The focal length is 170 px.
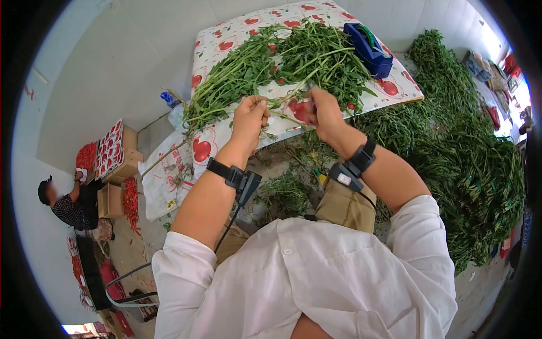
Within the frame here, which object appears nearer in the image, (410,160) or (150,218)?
(410,160)

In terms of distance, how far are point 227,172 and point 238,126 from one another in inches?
3.57

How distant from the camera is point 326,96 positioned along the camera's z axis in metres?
0.295

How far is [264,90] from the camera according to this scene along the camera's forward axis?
467mm

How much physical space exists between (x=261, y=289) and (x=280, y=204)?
28.38 inches

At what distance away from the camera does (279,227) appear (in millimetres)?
326

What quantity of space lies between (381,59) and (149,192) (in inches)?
57.68

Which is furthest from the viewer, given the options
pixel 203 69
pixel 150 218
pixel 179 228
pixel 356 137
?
pixel 150 218

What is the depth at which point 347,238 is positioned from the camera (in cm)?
23.0

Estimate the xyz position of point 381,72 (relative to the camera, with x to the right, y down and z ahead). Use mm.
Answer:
(331, -301, 398)

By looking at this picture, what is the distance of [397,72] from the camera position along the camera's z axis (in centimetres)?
41.8

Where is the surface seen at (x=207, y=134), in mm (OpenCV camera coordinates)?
(-193, -101, 468)

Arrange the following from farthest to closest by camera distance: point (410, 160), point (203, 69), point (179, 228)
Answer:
point (410, 160) > point (203, 69) > point (179, 228)

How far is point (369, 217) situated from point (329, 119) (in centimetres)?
28.8

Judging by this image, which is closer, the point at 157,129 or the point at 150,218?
the point at 150,218

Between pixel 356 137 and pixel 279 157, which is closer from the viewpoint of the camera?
pixel 356 137

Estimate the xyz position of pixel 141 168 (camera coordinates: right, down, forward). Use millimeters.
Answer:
(-1057, -8, 1074)

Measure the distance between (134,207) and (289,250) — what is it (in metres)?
1.394

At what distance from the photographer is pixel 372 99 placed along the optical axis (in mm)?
408

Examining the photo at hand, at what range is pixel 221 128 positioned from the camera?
1.536 feet

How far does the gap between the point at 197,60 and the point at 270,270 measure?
777 mm

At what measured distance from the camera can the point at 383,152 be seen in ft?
0.866

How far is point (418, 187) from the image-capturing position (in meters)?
0.239
